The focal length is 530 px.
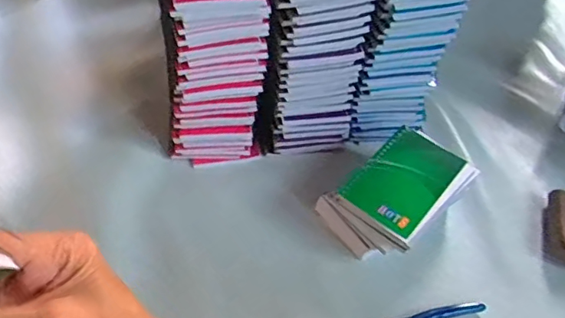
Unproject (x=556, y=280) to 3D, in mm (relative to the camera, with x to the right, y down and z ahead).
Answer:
(287, 127, 564)

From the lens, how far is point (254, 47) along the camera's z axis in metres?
0.528

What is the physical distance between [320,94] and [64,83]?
1.099 ft

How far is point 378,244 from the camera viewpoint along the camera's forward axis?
52.9 centimetres

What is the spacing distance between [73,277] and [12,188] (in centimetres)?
38.4

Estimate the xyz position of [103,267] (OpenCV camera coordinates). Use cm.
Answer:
(-8.9, 5.4, 25.7)

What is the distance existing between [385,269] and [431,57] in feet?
0.785

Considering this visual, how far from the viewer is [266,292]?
0.511 meters

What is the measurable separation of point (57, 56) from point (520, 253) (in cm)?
62.3

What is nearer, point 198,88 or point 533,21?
point 198,88

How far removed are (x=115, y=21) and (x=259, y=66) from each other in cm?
32.0

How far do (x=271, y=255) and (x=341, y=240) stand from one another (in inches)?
3.18

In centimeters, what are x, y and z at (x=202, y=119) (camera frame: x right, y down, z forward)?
(-8.8, -4.3, 57.2)

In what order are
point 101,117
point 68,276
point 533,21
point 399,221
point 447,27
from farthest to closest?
point 533,21, point 101,117, point 447,27, point 399,221, point 68,276

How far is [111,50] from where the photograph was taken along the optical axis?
705 mm

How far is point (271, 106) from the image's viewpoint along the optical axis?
0.592 meters

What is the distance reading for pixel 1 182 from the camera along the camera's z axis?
57.3 centimetres

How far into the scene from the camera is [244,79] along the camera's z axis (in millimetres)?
548

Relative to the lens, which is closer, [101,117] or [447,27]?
[447,27]

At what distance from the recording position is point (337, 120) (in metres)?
0.634

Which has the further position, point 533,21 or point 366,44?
point 533,21

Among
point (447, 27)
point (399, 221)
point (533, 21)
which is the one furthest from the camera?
point (533, 21)

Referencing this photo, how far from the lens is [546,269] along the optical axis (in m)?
0.573
